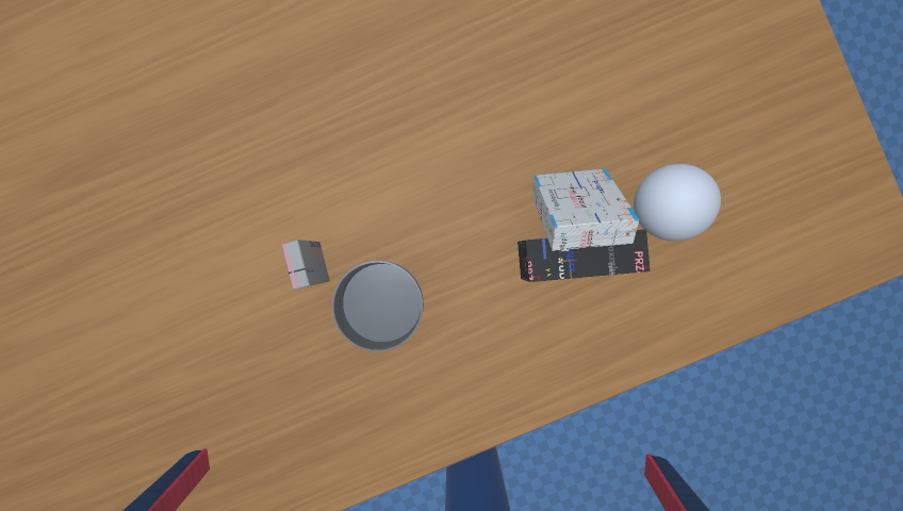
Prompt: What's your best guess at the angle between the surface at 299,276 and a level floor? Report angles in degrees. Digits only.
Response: 1

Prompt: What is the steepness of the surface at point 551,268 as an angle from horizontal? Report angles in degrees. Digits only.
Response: 0

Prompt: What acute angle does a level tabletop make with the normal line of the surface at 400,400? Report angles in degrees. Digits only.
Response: 90

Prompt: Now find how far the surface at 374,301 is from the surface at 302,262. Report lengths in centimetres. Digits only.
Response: 8

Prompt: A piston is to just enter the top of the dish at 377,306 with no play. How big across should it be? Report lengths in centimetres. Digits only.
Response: 8

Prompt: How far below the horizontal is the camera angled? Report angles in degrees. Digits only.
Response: 90

